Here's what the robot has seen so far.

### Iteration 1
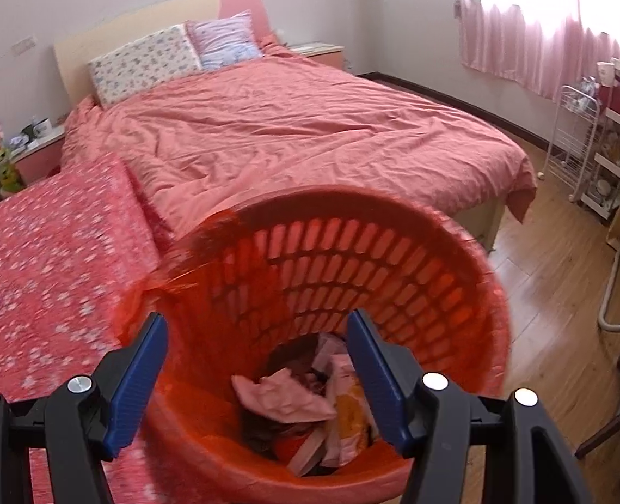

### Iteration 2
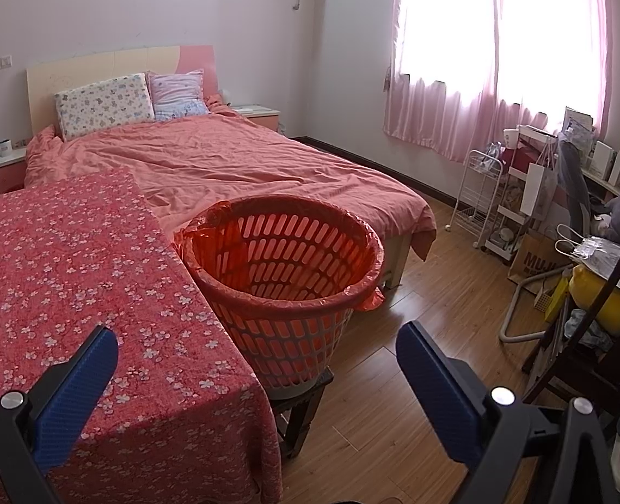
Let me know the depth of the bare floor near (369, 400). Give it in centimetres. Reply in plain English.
The camera is 102.5 cm from the bare floor near (369, 400).
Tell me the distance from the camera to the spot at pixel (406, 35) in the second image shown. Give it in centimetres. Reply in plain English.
Roughly 214.2 cm.
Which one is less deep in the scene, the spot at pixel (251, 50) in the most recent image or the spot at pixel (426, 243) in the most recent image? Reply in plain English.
The spot at pixel (426, 243) in the most recent image is closer to the camera.
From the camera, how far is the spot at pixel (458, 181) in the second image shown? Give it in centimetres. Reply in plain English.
The camera is 235.0 cm from the spot at pixel (458, 181) in the second image shown.
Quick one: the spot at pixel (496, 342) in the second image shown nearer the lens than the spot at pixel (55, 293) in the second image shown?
Nope
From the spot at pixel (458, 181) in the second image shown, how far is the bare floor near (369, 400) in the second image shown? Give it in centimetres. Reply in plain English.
My estimate is 190.1 cm.
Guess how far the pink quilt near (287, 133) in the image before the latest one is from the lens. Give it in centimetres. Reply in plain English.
Somewhere near 101.9 cm.
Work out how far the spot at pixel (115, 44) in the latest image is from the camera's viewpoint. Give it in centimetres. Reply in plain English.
Maybe 176.2 cm.
